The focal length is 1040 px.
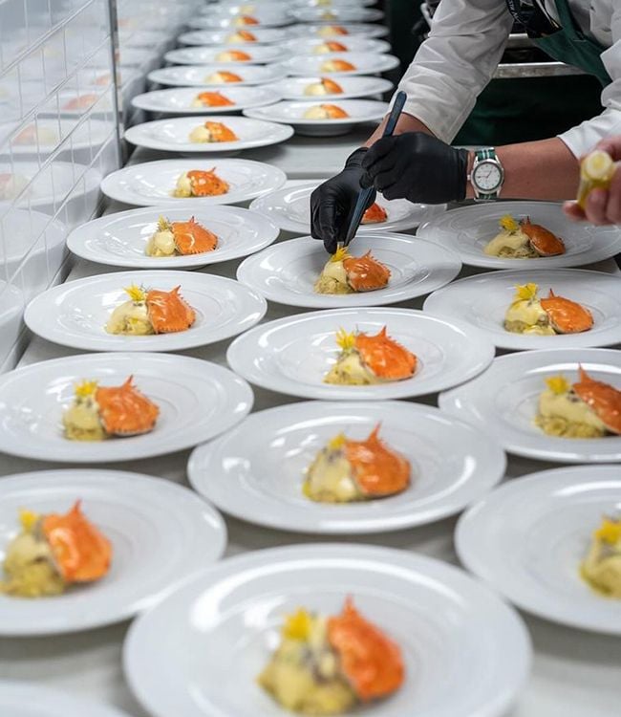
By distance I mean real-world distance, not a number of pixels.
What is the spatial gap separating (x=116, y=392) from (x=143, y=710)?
0.63 metres

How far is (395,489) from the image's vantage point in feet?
4.73

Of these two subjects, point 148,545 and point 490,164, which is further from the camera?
point 490,164

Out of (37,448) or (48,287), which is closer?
(37,448)

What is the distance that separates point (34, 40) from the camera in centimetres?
216

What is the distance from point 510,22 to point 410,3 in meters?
3.06

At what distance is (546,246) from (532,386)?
66 centimetres

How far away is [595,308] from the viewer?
6.79 feet

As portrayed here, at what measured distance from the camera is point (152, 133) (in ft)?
10.5

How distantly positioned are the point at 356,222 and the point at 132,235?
0.55m

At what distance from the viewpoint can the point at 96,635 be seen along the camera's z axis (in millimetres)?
1223

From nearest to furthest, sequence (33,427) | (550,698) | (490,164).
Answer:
(550,698) → (33,427) → (490,164)

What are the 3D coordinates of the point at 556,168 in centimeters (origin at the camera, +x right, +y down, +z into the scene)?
(55, -42, 232)

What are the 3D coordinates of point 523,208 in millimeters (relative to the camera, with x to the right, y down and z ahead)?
(527, -370, 2572)

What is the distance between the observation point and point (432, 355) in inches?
73.2

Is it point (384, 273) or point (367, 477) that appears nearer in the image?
point (367, 477)

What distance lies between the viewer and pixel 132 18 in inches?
132

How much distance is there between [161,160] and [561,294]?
141 centimetres

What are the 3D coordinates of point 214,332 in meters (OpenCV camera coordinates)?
(-0.18, -0.05, 1.92)

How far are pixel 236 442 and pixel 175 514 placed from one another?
21 centimetres

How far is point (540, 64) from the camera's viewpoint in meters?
3.65

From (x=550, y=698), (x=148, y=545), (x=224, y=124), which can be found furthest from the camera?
(x=224, y=124)

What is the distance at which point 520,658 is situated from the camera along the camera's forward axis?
1086mm
